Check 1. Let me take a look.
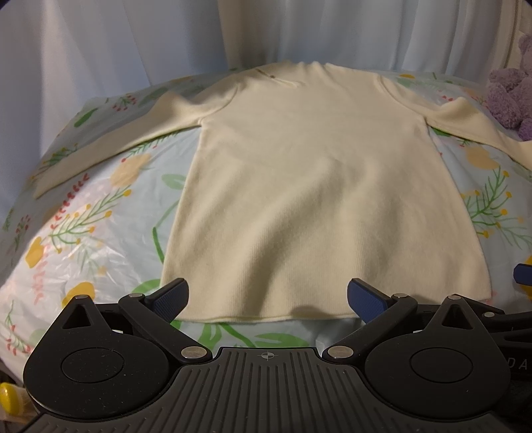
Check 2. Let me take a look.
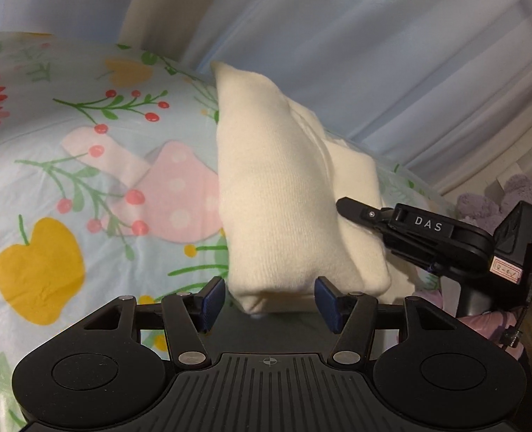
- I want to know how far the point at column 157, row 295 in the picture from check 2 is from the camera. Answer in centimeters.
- ~14.1 centimetres
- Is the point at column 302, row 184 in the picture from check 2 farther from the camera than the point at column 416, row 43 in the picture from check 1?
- No
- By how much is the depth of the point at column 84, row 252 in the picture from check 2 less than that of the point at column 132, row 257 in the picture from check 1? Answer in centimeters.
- 12.9 centimetres
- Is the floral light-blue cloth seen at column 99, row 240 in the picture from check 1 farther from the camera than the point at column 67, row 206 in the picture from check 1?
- No
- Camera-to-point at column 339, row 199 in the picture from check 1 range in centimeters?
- ~27.4 centimetres
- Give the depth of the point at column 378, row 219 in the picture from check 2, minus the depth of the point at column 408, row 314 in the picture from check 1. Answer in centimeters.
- 12.0 centimetres
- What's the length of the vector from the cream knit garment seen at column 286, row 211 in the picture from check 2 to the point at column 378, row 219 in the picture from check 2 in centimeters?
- ~9.2 centimetres
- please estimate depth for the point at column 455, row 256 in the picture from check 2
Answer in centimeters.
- ~15.1 centimetres
